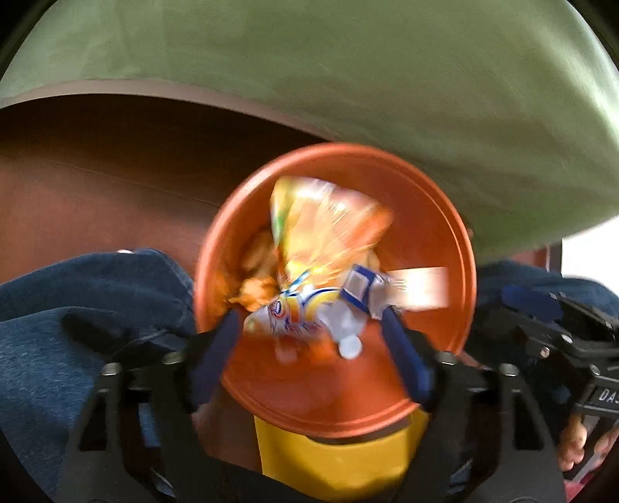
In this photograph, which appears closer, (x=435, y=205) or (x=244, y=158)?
(x=435, y=205)

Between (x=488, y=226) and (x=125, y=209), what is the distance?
610 mm

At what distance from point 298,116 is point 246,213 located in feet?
0.300

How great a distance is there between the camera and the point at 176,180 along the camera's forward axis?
38.6 centimetres

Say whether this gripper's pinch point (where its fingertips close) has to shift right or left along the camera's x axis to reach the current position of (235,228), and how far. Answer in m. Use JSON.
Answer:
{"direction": "left", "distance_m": 0.055}

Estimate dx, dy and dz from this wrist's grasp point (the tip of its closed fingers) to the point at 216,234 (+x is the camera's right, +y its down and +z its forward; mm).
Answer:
(-55, -45, 1)

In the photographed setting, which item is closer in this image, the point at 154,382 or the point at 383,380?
the point at 154,382

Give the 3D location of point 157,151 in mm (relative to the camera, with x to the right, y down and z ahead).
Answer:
(-313, -205, 377)

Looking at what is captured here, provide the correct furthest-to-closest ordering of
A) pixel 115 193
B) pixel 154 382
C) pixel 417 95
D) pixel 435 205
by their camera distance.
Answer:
pixel 115 193 > pixel 435 205 > pixel 417 95 > pixel 154 382

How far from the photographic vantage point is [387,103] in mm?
132

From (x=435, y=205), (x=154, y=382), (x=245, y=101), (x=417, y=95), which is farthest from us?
(x=435, y=205)

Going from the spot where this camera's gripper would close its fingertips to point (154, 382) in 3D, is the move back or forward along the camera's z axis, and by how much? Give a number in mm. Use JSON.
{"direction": "back", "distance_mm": 74}

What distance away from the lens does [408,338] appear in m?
0.089

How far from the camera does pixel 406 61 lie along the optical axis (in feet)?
0.305

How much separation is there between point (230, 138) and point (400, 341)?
452 mm

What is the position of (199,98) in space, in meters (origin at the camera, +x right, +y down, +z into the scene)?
(-0.103, -0.142, 0.167)

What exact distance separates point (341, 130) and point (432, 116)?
78mm

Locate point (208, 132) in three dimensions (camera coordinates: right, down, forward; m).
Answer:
(-0.203, -0.237, 0.397)

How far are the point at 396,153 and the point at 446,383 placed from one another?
0.611ft

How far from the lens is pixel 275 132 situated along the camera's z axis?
16.73 inches

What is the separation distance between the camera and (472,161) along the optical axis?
153 millimetres

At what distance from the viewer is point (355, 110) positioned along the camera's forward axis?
0.492ft

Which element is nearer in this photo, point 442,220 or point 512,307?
point 512,307

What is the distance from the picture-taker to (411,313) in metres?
0.263

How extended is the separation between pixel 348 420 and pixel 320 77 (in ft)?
0.860

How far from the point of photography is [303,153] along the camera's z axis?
0.481ft

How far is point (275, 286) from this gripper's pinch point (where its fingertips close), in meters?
0.141
